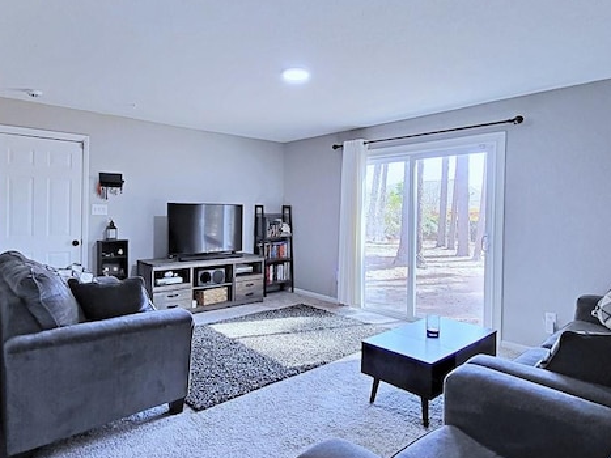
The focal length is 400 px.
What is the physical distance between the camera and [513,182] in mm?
3747

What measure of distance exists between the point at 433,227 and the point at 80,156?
3.85m

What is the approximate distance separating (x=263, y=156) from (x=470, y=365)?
14.9 feet

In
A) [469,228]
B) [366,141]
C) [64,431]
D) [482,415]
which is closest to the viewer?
[482,415]

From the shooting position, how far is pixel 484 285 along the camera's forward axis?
157 inches

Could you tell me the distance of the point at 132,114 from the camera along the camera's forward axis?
430 centimetres

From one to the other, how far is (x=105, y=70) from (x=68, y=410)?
2.28 m

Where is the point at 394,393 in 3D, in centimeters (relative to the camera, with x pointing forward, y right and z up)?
(285, 60, -112)

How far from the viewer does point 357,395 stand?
2781 mm

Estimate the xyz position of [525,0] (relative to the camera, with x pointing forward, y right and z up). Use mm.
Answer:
(1947, 1040, 1090)

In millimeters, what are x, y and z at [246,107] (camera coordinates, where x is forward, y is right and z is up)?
(3958, -599, 1219)

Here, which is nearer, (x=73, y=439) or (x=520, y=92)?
(x=73, y=439)

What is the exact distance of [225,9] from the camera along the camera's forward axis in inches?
77.4

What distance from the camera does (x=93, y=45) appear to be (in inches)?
94.0

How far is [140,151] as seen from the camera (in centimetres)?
458

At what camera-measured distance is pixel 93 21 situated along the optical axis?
2.07m

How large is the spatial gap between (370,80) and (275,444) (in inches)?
102

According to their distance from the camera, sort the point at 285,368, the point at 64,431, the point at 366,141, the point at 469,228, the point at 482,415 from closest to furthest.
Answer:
the point at 482,415, the point at 64,431, the point at 285,368, the point at 469,228, the point at 366,141

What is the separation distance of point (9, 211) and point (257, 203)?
300 centimetres

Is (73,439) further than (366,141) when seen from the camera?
No

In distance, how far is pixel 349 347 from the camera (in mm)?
3701

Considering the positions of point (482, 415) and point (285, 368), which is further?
point (285, 368)

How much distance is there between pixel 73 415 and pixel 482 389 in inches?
74.9
